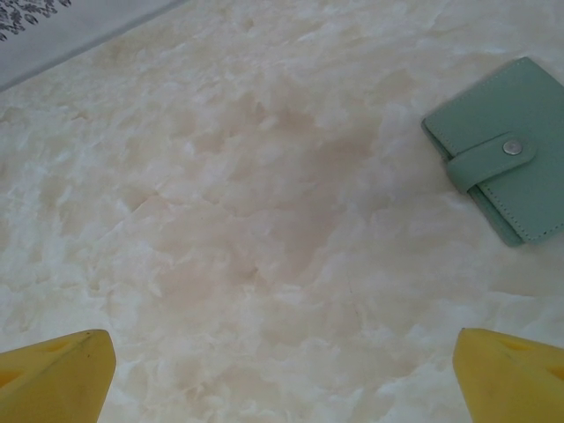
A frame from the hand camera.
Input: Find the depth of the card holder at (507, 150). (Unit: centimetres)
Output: It's about 20.2 centimetres away.
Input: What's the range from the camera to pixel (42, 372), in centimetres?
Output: Estimated at 6.8 centimetres.
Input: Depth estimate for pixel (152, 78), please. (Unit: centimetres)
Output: Its depth is about 38.2 centimetres.
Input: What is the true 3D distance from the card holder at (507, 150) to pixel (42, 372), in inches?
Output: Around 9.2 inches, point to point.
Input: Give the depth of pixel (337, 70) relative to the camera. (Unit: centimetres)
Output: Around 29.1 centimetres.
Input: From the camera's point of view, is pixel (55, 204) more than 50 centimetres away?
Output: no
